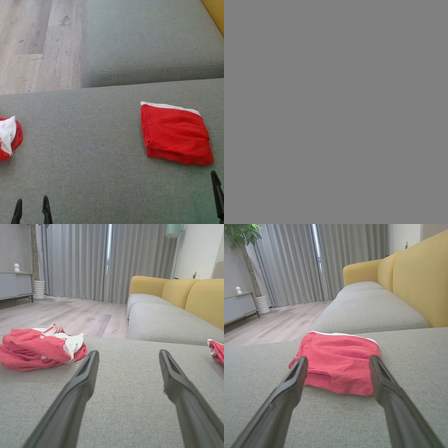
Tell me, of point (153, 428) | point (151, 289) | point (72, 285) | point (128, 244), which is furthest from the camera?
point (72, 285)

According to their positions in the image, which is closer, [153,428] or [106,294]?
[153,428]

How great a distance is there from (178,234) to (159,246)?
0.583 m

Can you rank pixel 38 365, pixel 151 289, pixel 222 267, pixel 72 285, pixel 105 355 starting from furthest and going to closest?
pixel 72 285, pixel 151 289, pixel 222 267, pixel 105 355, pixel 38 365

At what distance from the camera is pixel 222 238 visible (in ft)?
5.200

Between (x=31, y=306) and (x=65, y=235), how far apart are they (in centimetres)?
199.3

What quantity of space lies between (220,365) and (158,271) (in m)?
3.642

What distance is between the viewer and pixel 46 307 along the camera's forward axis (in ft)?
8.681

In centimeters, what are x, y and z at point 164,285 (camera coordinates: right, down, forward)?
(95.5, -92.2, 273.1)

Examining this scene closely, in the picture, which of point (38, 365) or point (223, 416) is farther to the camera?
point (38, 365)

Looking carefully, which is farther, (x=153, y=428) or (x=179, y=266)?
(x=179, y=266)

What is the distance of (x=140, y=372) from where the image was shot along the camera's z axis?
32.0cm

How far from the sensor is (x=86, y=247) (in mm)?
3535

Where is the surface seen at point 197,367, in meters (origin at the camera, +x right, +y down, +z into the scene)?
(0.207, 0.076, 0.344)

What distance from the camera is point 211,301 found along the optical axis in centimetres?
113.0

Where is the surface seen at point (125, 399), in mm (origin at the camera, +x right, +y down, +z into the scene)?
(22, 107, 249)

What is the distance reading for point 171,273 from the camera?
3513 millimetres

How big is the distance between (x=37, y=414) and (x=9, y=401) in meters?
0.057

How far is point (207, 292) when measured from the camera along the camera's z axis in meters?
1.216

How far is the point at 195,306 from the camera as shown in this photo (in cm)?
140.3

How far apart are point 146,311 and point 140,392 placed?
3.051ft

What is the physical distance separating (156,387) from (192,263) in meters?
2.682

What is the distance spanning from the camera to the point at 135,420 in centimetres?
21.5
